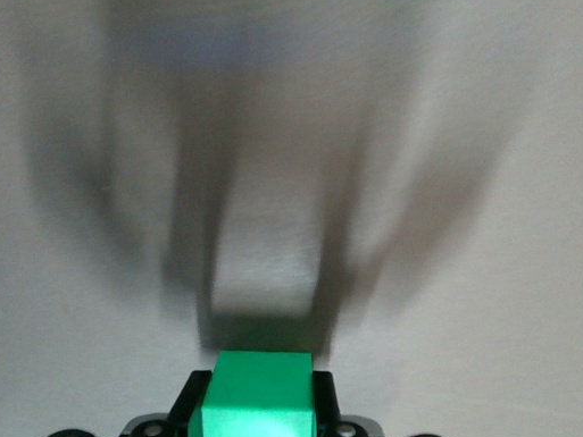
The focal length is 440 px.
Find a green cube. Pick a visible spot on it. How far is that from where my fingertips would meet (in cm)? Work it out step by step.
Where the fingertips would meet: pixel (261, 415), depth: about 16.4 cm
Green cube: pixel (259, 425), depth: about 12.8 cm
Forward = object depth - fingertip depth = 12.8 - 16.4 = -3.6 cm
Right of the fingertips: about 0.2 cm
Down from the fingertips: about -1.1 cm
Distance = sqrt(forward^2 + right^2 + down^2) = sqrt((-3.6)^2 + 0.2^2 + (-1.1)^2) = 3.8 cm
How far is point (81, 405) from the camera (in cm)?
18.5
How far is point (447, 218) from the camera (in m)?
0.14
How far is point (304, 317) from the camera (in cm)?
16.0
